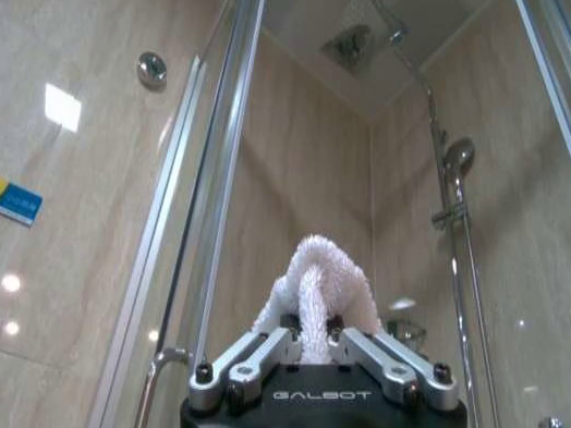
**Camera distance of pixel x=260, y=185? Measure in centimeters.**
approximately 126.0 cm

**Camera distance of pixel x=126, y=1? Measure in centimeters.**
approximately 119.5 cm

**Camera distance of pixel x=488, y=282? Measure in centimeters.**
approximately 102.1 cm

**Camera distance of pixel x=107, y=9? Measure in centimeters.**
approximately 114.2 cm

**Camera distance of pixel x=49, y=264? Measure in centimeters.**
approximately 81.5 cm

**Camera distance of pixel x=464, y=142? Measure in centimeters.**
approximately 122.6 cm

